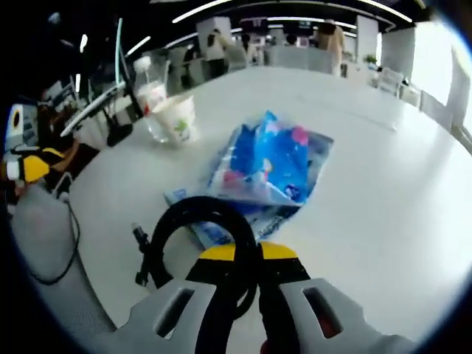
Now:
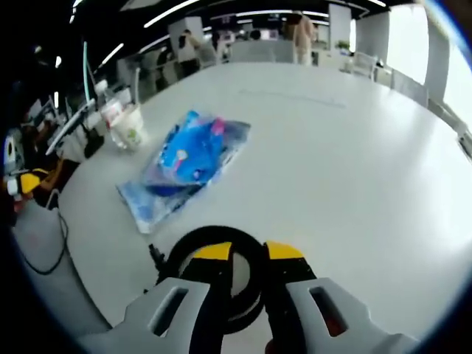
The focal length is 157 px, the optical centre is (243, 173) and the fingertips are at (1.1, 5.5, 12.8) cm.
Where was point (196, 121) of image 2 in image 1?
[274, 125]
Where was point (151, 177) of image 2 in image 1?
[223, 189]
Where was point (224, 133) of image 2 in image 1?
[308, 145]
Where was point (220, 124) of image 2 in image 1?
[302, 133]
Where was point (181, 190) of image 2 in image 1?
[266, 209]
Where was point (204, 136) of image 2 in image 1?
[287, 145]
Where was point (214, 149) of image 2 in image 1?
[303, 162]
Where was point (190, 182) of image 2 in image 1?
[285, 201]
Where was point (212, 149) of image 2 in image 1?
[299, 162]
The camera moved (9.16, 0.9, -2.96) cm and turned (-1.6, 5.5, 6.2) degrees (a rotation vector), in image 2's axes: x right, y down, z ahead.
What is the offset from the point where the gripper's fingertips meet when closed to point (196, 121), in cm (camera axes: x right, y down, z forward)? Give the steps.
In image 1: (274, 125)
Lens distortion: too large to triangulate
Depth by eye ≈ 24.0 cm
Right of the camera ≈ -7.7 cm
Down from the camera ≈ -8.5 cm
From the fingertips = (right, down, depth) − fingertips = (-7.7, -8.5, 24.0) − (1.1, 5.5, 12.8) = (-8.8, -14.0, 11.2) cm
Would closing now pinch that exact spot? no
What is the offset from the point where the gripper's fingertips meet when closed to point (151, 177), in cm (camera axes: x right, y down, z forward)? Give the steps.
In image 1: (223, 189)
Lens distortion: too large to triangulate
Depth by eye ≈ 17.4 cm
Right of the camera ≈ -11.7 cm
Down from the camera ≈ 0.6 cm
From the fingertips = (right, down, depth) − fingertips = (-11.7, 0.6, 17.4) − (1.1, 5.5, 12.8) = (-12.8, -4.9, 4.6) cm
Would closing now pinch that exact spot? no
